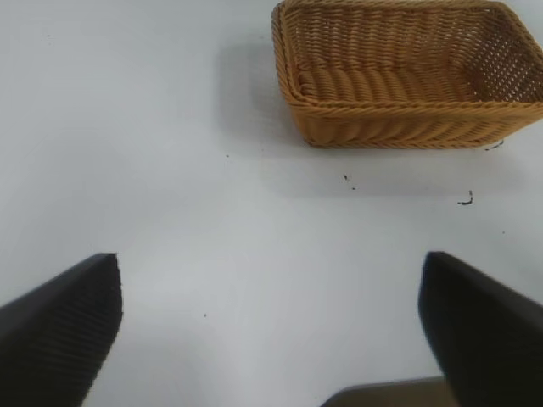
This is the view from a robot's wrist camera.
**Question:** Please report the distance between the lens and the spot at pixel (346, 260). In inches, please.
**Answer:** about 13.0 inches

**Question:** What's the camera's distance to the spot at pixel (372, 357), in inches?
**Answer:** about 11.5 inches

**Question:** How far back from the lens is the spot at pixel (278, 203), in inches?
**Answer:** about 14.1 inches

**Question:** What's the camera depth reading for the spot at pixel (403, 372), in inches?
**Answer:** about 11.3 inches

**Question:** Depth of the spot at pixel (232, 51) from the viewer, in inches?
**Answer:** about 18.5 inches

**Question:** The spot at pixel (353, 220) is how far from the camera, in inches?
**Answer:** about 13.9 inches

